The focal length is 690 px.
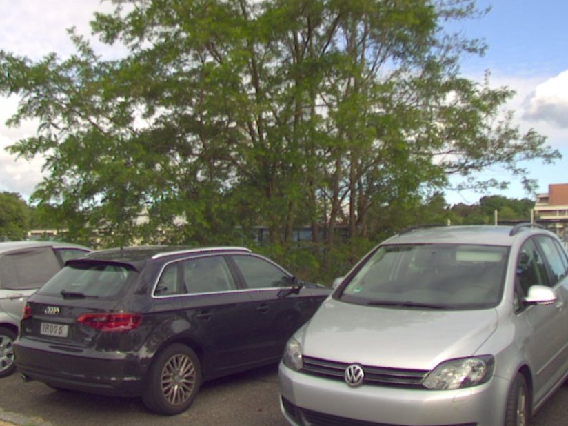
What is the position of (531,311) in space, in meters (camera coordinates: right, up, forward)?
(1.80, -0.70, 5.14)

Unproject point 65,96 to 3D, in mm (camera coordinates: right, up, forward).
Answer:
(-3984, 2063, 12320)

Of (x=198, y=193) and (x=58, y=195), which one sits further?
(x=198, y=193)

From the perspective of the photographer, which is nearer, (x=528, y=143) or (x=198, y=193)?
(x=198, y=193)

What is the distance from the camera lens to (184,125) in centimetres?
1370

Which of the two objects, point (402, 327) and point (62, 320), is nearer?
point (402, 327)

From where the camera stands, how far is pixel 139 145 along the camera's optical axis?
12.3 meters

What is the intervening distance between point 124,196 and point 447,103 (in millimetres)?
9072

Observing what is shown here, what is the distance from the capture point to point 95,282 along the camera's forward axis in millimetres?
6938

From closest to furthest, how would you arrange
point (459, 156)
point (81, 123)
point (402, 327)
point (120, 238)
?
point (402, 327), point (120, 238), point (81, 123), point (459, 156)

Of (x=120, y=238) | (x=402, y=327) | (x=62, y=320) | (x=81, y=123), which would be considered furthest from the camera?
(x=81, y=123)

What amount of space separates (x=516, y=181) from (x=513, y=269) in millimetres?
10959

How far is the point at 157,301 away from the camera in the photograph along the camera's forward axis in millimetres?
5950

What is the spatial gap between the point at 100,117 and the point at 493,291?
7974 mm

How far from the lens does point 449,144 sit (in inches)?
613

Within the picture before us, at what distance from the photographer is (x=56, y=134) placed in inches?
491

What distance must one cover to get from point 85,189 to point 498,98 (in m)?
11.2

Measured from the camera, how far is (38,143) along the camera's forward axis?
10903mm

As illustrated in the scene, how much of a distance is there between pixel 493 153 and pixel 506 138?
1.54 ft

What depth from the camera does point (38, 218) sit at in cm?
1374

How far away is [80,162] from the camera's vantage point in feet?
35.8

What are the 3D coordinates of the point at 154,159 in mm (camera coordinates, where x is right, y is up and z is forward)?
(-2271, 905, 11920)

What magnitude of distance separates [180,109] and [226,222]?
2163mm
